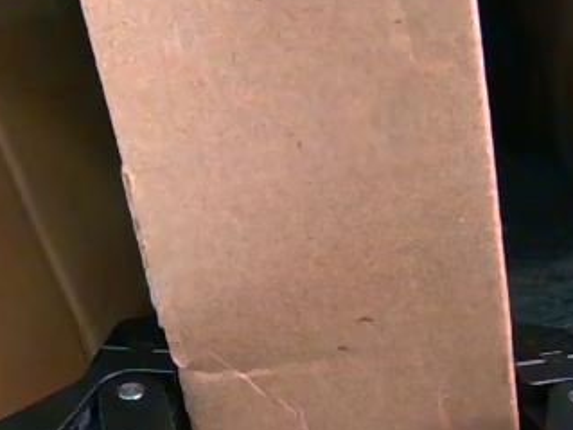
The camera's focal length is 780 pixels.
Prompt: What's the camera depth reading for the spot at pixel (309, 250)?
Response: 11.6 centimetres

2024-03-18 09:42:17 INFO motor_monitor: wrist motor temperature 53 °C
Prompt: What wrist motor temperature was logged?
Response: 53 °C

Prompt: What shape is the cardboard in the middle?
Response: It looks roughly rectangular, with long straight sides.

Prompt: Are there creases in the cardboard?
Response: Yes, near the bottom.

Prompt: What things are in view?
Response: A piece of brown cardboard, black gripper parts at the bottom corners, and a brown surface on the left.

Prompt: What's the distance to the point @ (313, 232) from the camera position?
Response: 11.5 centimetres

